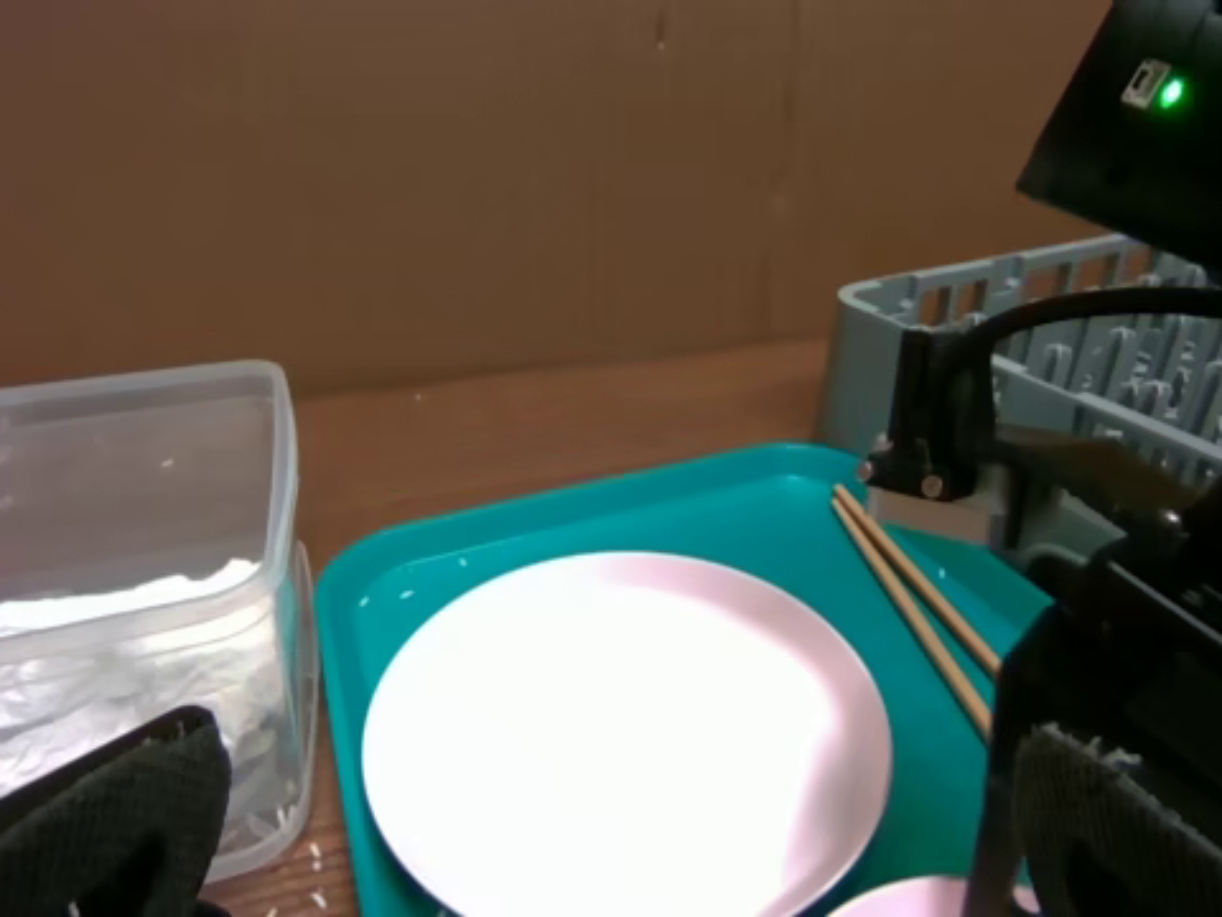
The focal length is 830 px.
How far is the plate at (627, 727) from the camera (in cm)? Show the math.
Actual span ≈ 18.4 cm
Opposite edges: (365, 734), (889, 734)
Apparent span = 889 − 365 = 524 px
Distance = focal length × actual span / apparent span = 830 × 18.4 / 524 = 29.1 cm
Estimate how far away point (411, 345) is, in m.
0.589
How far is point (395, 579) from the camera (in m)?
0.393
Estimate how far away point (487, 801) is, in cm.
28.3
